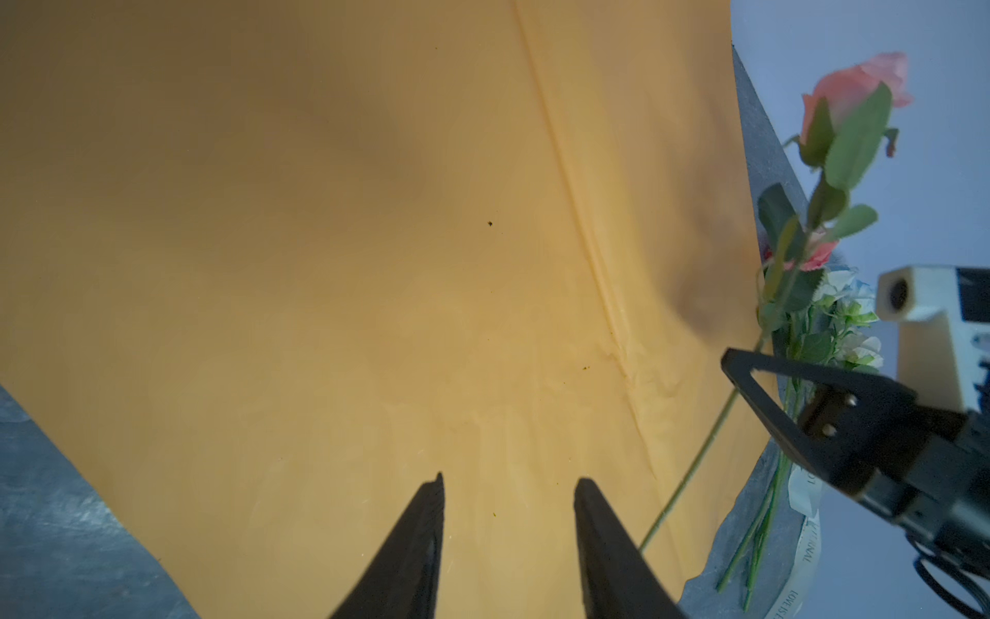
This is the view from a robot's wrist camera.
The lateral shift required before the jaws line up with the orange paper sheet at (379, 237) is 6 cm to the left.
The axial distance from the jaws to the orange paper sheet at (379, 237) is 12 cm.
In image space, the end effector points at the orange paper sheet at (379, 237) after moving up.
